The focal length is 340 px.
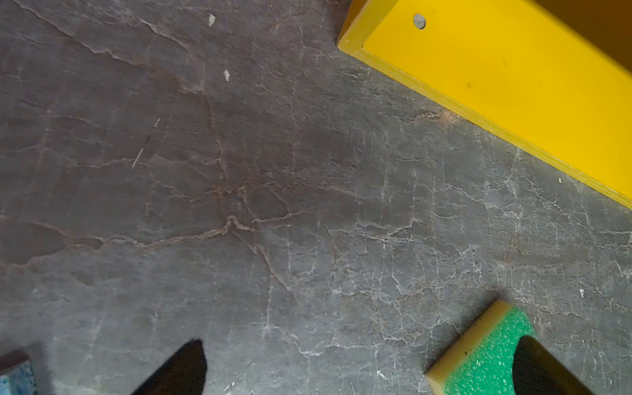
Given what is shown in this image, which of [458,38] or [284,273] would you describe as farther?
[458,38]

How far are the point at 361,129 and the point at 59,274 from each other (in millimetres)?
157

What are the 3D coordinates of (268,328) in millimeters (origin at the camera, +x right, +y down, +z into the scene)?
(-22, 61, 186)

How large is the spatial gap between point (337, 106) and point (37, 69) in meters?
0.14

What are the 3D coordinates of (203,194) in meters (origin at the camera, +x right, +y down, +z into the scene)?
(-0.055, -0.002, 0.181)

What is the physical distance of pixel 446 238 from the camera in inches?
8.48

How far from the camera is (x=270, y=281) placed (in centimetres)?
18.7

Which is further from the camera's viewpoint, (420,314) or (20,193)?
(420,314)

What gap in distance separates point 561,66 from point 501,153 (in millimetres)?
85

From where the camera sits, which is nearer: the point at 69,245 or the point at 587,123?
the point at 69,245

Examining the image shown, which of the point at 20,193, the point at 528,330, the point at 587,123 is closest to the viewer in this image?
the point at 20,193

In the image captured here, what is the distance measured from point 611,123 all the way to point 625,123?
18 millimetres

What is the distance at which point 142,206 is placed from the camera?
0.572ft

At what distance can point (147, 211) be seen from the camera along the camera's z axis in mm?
175

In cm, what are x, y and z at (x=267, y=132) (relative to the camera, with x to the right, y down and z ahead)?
(-2.5, -3.4, 19.0)

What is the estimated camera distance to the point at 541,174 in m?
0.24

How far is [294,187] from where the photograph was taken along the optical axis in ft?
0.63

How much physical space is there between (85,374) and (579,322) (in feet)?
0.99

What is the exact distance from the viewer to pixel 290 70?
0.638 feet

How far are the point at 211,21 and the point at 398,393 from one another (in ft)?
0.72

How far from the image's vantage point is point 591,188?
0.25 m

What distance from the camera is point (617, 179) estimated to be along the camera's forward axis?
246mm

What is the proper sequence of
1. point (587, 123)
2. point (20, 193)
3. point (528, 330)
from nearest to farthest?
point (20, 193)
point (528, 330)
point (587, 123)
